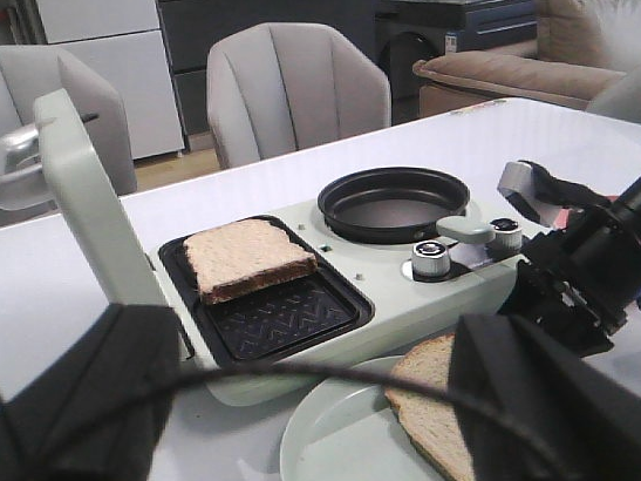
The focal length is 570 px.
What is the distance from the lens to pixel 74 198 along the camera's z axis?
32.0 centimetres

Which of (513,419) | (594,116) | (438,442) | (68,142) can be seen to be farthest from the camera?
(594,116)

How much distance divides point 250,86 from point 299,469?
1.171 meters

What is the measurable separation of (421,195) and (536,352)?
0.586 m

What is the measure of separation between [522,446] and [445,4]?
2.282 meters

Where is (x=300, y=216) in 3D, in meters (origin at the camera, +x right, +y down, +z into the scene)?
(-0.022, -0.027, 0.646)

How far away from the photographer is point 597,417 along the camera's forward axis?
0.252 feet

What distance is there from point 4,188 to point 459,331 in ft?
1.092

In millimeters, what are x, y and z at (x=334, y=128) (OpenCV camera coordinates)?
(37, -298, 1516)

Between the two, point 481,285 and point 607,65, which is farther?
point 607,65

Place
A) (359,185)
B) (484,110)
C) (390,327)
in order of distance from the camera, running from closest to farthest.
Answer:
(390,327)
(359,185)
(484,110)

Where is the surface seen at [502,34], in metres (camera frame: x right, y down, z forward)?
(0.685, -0.776, 2.154)

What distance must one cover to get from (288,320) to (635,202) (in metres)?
0.270

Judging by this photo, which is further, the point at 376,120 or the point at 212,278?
the point at 376,120

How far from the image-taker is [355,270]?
0.534m

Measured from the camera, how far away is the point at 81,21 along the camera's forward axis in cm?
298.0

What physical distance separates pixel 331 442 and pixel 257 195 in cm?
49.8

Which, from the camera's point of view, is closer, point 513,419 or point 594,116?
point 513,419

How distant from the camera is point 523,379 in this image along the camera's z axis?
9.2 centimetres

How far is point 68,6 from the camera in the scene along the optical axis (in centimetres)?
292.8

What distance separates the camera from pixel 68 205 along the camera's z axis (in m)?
0.321

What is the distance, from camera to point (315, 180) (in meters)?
0.901

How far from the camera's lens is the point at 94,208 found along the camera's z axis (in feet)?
1.064
